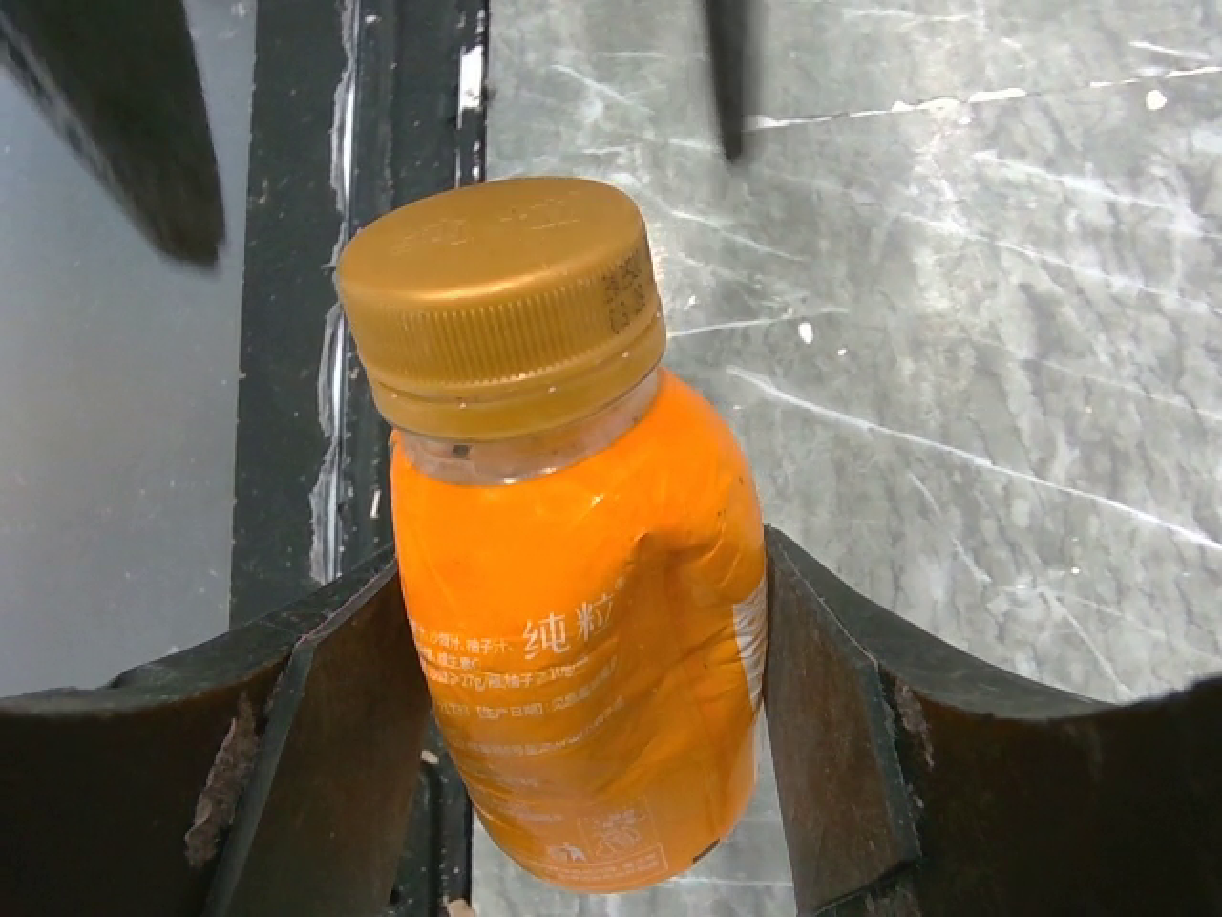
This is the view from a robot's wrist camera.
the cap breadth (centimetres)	4
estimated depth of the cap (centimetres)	8
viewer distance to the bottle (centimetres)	9
